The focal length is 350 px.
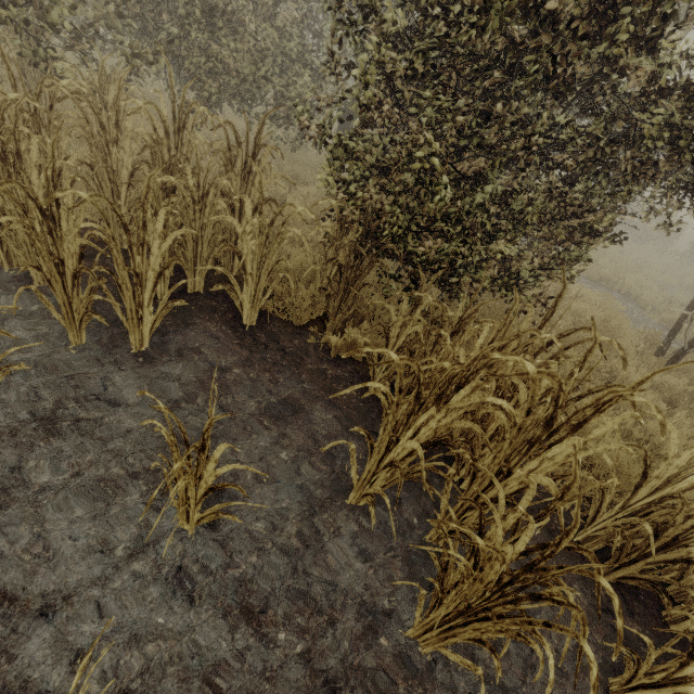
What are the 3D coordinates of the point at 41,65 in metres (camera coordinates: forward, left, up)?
(5.28, 4.64, 4.28)

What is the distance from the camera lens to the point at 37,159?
9.50ft

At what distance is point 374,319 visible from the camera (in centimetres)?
455

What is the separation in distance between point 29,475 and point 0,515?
0.85 feet

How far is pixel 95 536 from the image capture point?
2.13 m

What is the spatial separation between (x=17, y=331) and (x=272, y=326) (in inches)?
89.8

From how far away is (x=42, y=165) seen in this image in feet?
11.0

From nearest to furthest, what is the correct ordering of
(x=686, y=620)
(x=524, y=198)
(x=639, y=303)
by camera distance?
(x=686, y=620) → (x=524, y=198) → (x=639, y=303)

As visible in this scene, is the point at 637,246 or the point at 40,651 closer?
the point at 40,651

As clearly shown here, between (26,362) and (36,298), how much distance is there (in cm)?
87

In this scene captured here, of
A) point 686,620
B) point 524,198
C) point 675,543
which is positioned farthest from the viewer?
point 524,198

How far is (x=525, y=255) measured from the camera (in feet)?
13.4

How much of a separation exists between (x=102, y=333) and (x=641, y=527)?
4.98 meters

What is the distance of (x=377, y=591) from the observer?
2.39 meters

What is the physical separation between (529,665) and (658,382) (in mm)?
5231

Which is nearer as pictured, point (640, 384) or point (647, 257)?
point (640, 384)

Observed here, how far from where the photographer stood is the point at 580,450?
164 centimetres

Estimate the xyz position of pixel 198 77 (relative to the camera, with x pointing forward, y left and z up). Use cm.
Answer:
(638, 272, 495)

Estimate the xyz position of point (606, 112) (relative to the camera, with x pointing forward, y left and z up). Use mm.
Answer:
(3117, -2333, 2109)

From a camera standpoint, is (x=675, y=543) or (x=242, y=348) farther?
(x=242, y=348)

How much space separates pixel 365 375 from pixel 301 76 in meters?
6.89

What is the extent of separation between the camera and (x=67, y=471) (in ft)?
7.70

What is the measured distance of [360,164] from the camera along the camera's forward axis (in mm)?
3861
